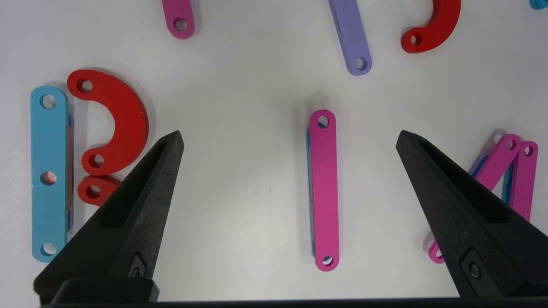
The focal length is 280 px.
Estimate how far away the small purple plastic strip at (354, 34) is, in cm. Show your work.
Physical span ≈ 2.0 cm
Opposite edges: (339, 39), (364, 32)
Span in pixels = sqrt((364 - 339)^2 + (39 - 32)^2) = 26 px
Depth = focal length * physical span / span in pixels = 280 * 2.0 / 26 = 21.5 cm
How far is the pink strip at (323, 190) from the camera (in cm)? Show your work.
Physical span ≈ 2.0 cm
Opposite edges: (312, 190), (337, 190)
Span in pixels = 337 - 312 = 25 px
Depth = focal length * physical span / span in pixels = 280 * 2.0 / 25 = 22.4 cm
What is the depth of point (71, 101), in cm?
18.9
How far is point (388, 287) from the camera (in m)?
0.252
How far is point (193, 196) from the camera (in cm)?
21.2
